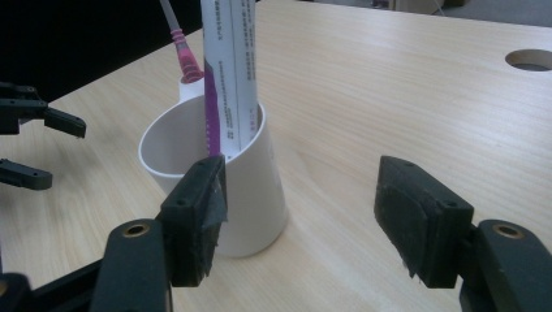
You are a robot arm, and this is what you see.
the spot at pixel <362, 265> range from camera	7.4 in
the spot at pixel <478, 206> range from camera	7.9 in
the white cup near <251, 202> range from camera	6.6 in
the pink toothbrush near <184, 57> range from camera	8.1 in
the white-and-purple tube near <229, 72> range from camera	6.2 in
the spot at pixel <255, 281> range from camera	7.6 in
